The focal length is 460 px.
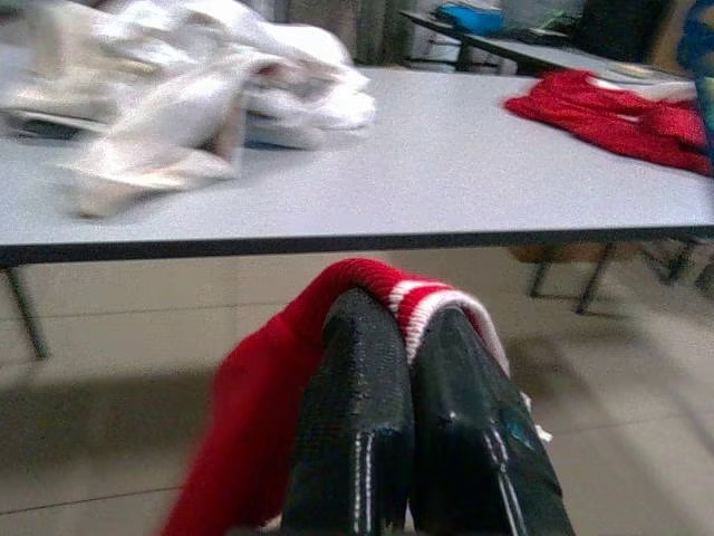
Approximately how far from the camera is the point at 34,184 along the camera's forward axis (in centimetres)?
34.5

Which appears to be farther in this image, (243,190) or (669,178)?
(669,178)

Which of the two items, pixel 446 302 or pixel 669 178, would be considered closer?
pixel 446 302

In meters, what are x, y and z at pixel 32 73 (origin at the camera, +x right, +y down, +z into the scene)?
(-0.359, -0.218, 0.502)

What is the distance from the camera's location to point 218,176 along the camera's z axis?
0.38 metres

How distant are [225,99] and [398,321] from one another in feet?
1.16

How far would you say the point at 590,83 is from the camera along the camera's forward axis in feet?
2.56

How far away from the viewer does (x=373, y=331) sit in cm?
6.9

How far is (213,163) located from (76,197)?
0.10m

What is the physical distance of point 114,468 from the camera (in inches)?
35.10

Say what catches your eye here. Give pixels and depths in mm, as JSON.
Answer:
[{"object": "red collar", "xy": [368, 285], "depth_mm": 83}]

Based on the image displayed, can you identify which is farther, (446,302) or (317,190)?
(317,190)

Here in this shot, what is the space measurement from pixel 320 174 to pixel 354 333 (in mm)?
373

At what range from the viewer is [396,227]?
359 millimetres

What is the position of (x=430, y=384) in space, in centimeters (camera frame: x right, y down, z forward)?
(1.0, 1.6, 6.3)

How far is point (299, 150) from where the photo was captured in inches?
18.48

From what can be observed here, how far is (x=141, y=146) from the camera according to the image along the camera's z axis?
33.9 cm

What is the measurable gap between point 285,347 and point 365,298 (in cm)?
3.8
